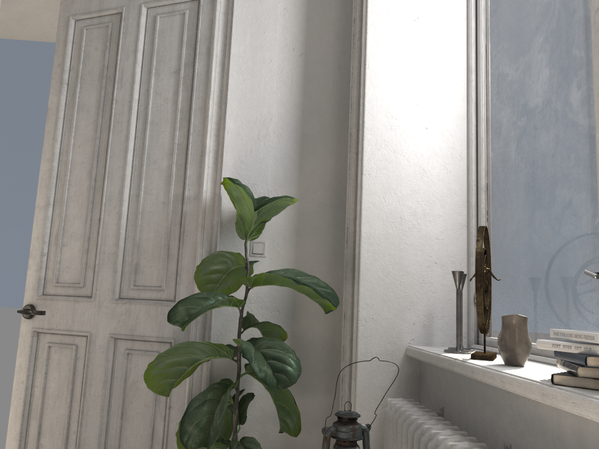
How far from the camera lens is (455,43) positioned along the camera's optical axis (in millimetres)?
2328

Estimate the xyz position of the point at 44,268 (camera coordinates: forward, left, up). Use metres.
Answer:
(2.79, 1.37, -0.21)

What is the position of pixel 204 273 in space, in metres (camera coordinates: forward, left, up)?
(2.32, 0.43, -0.20)

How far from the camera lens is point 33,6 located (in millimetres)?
3186

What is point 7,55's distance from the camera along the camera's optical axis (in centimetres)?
3634

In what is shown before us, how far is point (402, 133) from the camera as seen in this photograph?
88.5 inches

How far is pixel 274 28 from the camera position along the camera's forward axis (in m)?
2.67

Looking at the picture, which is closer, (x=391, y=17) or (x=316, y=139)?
(x=391, y=17)

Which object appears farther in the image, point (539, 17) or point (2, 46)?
point (2, 46)

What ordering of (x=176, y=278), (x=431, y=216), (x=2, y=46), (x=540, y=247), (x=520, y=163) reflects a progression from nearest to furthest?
(x=540, y=247)
(x=520, y=163)
(x=431, y=216)
(x=176, y=278)
(x=2, y=46)

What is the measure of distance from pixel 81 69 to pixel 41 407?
184 cm

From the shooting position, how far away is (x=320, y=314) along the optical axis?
2.47 m

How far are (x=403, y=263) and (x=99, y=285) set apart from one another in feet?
5.04

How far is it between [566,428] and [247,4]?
2381 mm

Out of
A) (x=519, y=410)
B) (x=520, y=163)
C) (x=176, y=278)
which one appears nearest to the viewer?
(x=519, y=410)

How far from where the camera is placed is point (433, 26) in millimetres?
2333

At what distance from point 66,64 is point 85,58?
0.12 meters

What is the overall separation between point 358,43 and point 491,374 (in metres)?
1.63

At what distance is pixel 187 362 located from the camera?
216 centimetres

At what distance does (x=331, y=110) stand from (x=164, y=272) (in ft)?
3.81

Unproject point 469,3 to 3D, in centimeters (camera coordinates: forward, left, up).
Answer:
(234, -77, 102)

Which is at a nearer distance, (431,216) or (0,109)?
(431,216)

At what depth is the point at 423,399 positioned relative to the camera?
2.08 metres
